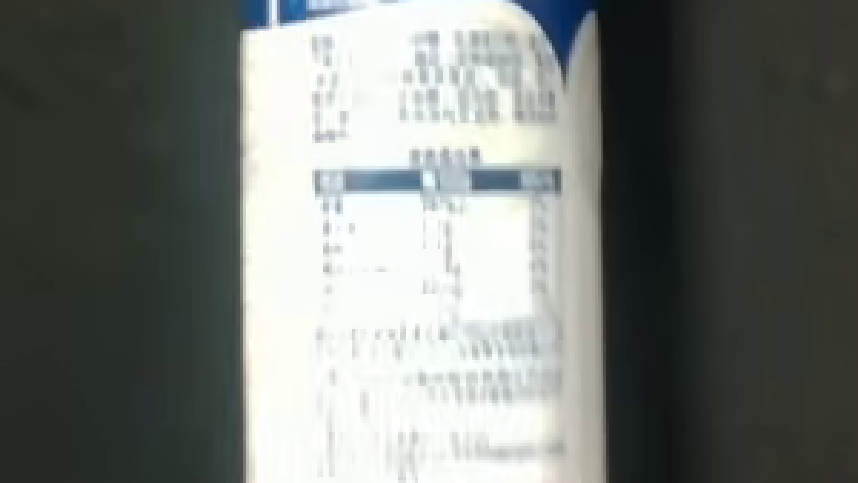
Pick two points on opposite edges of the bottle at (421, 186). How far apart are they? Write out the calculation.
Real span ≈ 4.8 cm
Opposite edges: (242, 190), (600, 184)
Span in the image = √((600 − 242)² + (190 − 184)²) = 358 px
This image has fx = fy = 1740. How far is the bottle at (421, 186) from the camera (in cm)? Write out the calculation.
Depth = focal length × real span ÷ span in the image = 1740 × 4.8 ÷ 358 = 23.3 cm
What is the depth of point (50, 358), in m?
0.274
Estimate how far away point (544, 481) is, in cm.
22.4
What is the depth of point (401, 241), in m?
0.219
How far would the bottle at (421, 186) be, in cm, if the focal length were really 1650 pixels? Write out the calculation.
Depth = focal length × real span ÷ span in the image = 1650 × 4.8 ÷ 358 = 22.1 cm
